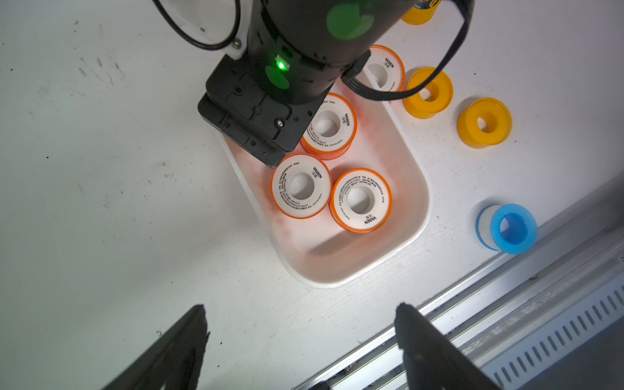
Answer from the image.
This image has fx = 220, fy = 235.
Pixel column 75, row 213 — depth? Use millimetres. Digits only.
276
What distance separates pixel column 460, row 187 from the camera? Use millimetres. Digits only.
277
Relative to the camera, is pixel column 195, row 376 farther off than the blue spool at column 513, row 229? Yes or no?
no
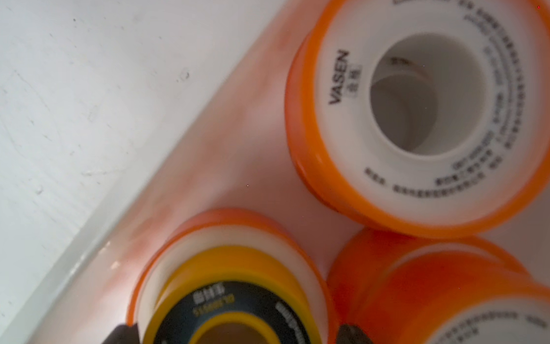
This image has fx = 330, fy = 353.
The VASEN-marked spool at column 344, row 77 — depth? Use millimetres. Digits only.
88
What distance separates pixel column 172, row 29 from the camera? Use millimetres. Digits only.
127
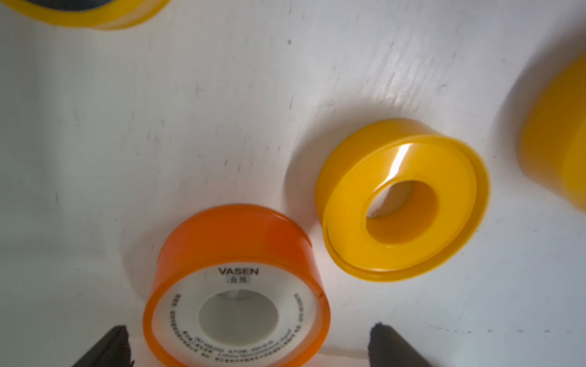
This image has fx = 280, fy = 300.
The yellow roll at column 401, row 198 — depth? Use millimetres. Digits only.
119
What distance separates pixel column 204, row 38 from the camera? Use millimetres. Digits only.
81
